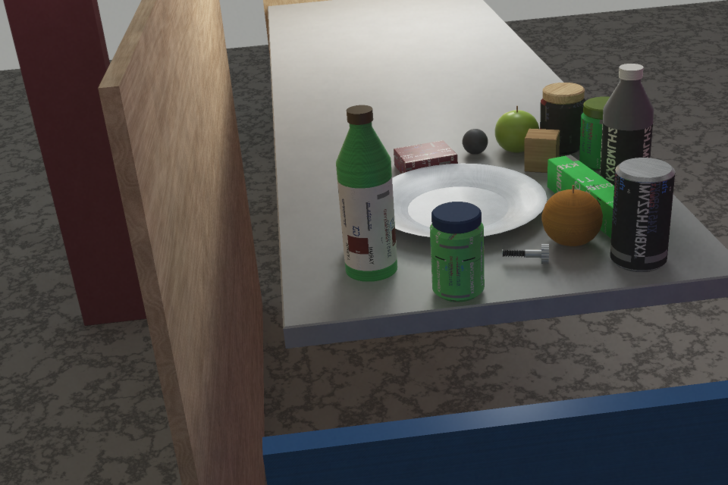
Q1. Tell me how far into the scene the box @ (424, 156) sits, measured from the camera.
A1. The box @ (424, 156) appears at a camera distance of 1.38 m.

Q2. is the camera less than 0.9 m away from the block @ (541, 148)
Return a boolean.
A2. False

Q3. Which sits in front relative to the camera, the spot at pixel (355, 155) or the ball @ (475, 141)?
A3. From the camera's viewpoint, the closer of the spot at pixel (355, 155) and the ball @ (475, 141) is the spot at pixel (355, 155).

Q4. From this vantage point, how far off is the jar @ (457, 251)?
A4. The image puts the jar @ (457, 251) at a depth of 1.02 m.

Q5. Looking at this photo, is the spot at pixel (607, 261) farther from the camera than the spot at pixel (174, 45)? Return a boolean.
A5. False

